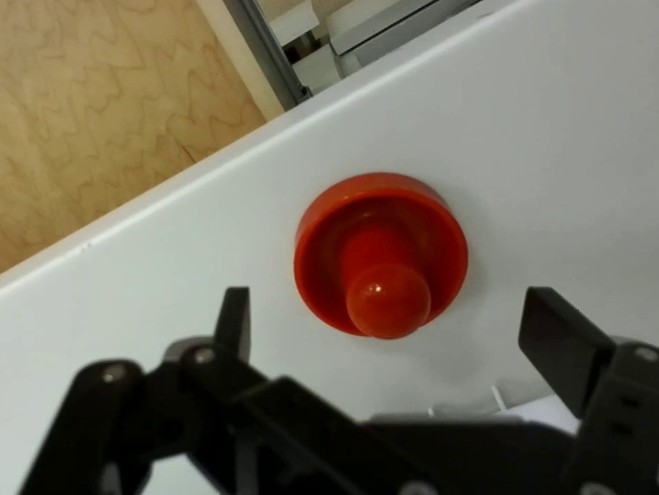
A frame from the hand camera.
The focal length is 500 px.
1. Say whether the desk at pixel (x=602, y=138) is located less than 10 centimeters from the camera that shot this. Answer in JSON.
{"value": false}
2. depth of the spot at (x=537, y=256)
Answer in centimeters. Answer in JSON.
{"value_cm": 24.2}
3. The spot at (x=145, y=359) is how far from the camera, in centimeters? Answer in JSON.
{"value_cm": 25.8}
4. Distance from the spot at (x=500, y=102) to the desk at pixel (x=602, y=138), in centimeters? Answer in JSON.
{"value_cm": 4.7}
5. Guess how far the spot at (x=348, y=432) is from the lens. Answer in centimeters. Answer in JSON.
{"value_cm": 8.4}
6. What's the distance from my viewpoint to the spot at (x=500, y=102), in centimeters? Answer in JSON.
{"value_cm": 20.4}
